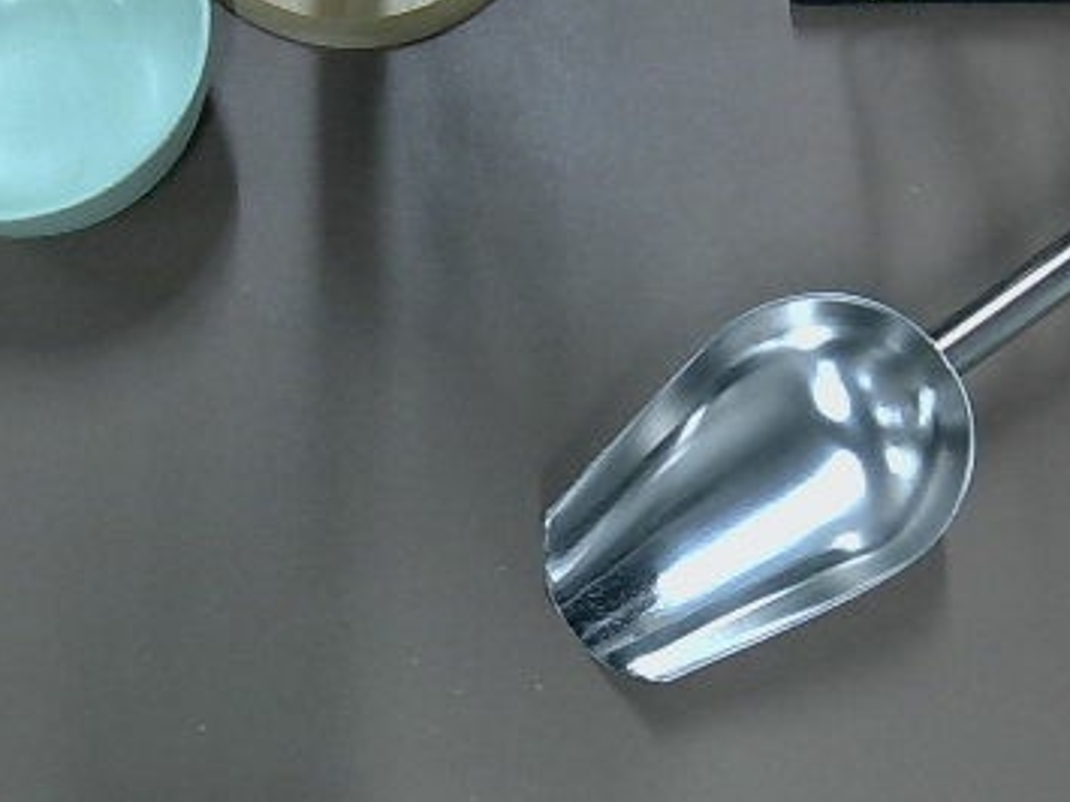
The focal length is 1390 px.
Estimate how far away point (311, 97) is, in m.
0.510
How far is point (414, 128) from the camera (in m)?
0.508
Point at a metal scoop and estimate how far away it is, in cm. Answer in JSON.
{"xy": [797, 465], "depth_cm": 46.3}
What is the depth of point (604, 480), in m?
0.468
